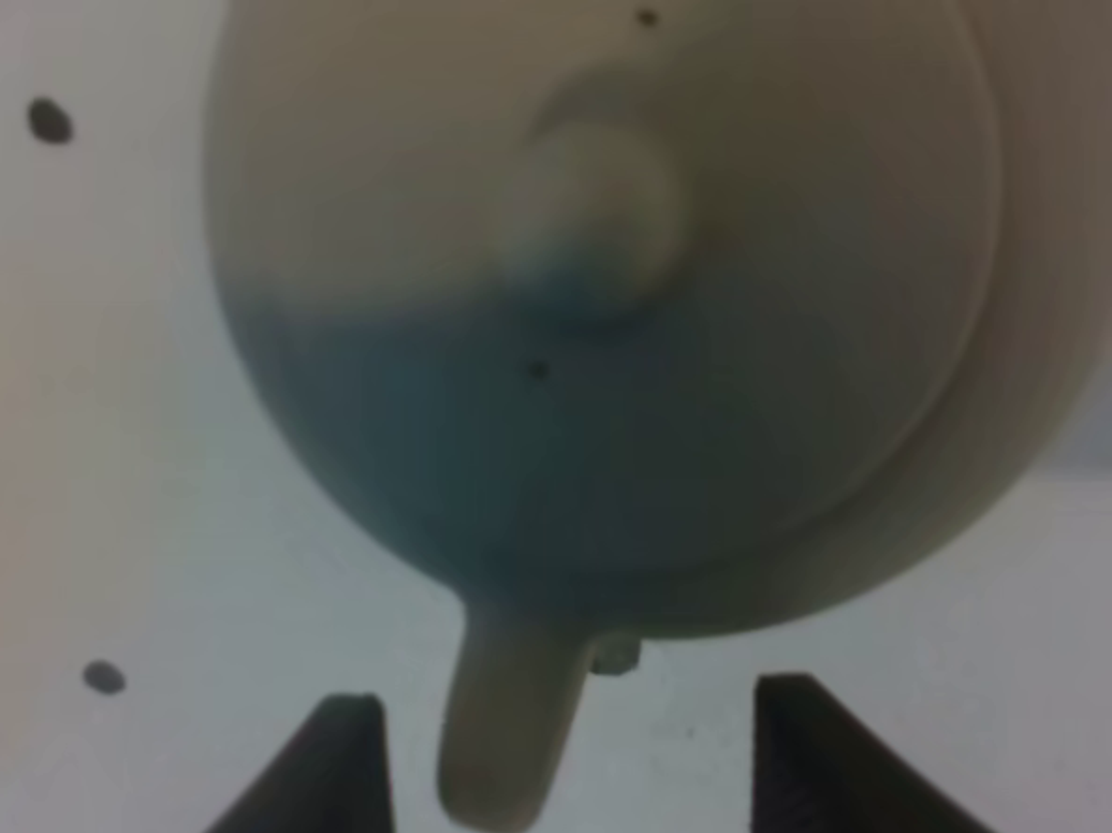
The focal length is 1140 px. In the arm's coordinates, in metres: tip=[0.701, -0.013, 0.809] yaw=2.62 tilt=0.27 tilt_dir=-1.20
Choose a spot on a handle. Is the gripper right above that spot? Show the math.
Handle: pixel (523, 663)
Where the gripper would land: (597, 569)
Error right in the picture ≈ -0.011 m
Error up in the picture ≈ -0.017 m
Picture right, in the arm's axes = (cos(yaw), sin(yaw)) = (cos(2.62), sin(2.62)) = (-0.867, 0.498)
Picture up, in the arm's axes = (-sin(yaw), cos(yaw)) = (-0.498, -0.867)
Move = error right * picture right + error up * picture up = -0.011 * (-0.867, 0.498) + (-0.017) * (-0.498, -0.867) = (0.018, 0.009) m
New position = tip + move = (0.701, -0.013) + (0.018, 0.009) = (0.719, -0.004) m
Length of the move = sqrt(0.018^2 + 0.009^2) = 0.02012 m
Lined up (within 0.02 m)? 0.02012 >= 0.02, so no
